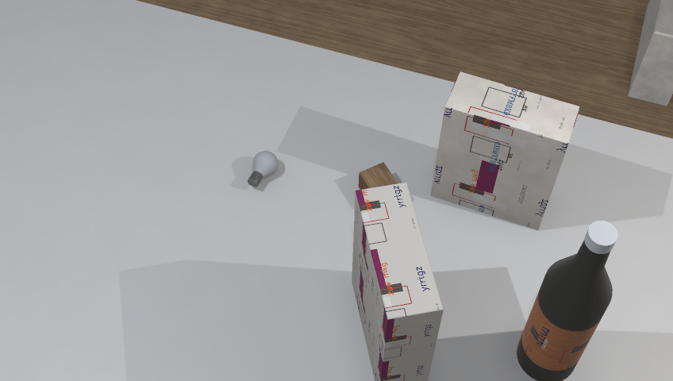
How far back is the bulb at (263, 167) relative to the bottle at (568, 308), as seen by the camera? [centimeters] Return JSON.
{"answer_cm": 30.4}
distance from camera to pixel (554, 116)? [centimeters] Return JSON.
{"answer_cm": 115.6}
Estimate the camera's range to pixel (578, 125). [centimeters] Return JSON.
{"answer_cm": 140.6}
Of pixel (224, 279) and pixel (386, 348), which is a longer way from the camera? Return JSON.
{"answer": "pixel (224, 279)"}
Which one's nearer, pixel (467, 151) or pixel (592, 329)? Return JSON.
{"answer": "pixel (592, 329)"}
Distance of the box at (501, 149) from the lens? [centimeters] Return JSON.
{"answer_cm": 119.0}
